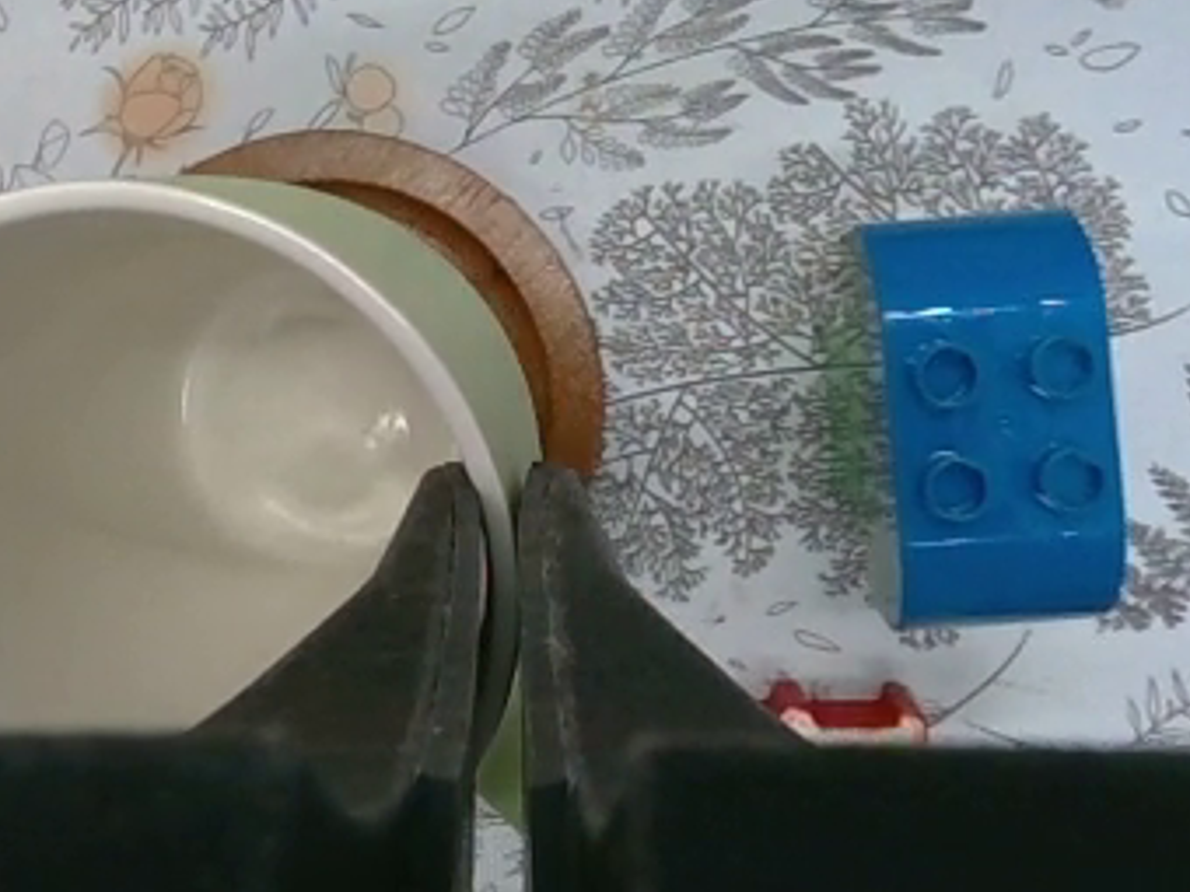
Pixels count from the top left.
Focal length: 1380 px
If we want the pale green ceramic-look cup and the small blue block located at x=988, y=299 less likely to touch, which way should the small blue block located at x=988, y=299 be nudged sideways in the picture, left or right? right
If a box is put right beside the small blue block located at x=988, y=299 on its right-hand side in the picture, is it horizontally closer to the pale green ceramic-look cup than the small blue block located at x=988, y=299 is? no
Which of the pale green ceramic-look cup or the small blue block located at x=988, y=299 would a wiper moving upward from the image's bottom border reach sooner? the pale green ceramic-look cup
